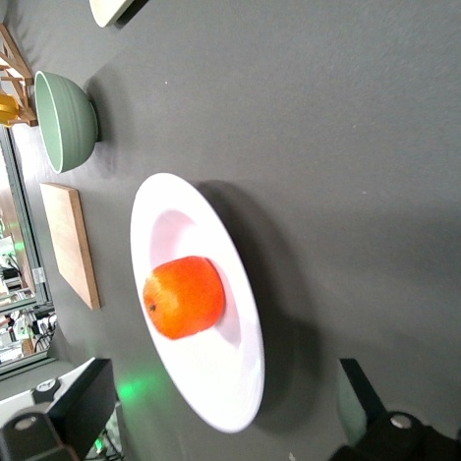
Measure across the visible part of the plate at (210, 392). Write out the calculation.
True span ~ 20.7 cm
Edge pixels: (151, 175), (243, 428)
Span in the image = sqrt((243 - 151)**2 + (428 - 175)**2) = 269 px
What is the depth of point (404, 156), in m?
0.173
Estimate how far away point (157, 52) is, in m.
0.338
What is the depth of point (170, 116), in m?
0.344
